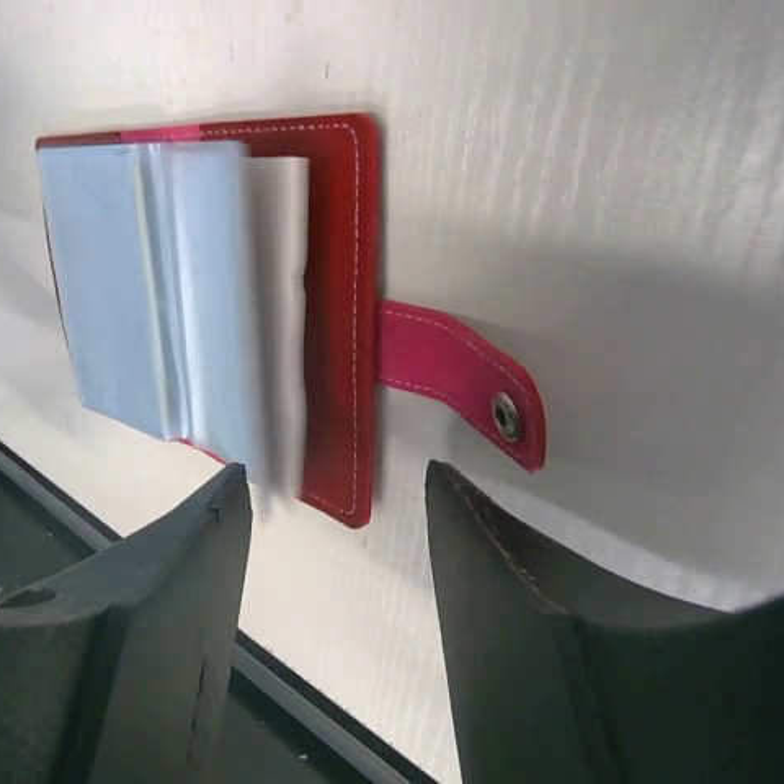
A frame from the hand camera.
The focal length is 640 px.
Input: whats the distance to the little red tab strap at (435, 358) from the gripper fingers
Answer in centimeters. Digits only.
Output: 3.5
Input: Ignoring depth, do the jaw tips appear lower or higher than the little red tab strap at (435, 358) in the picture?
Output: lower
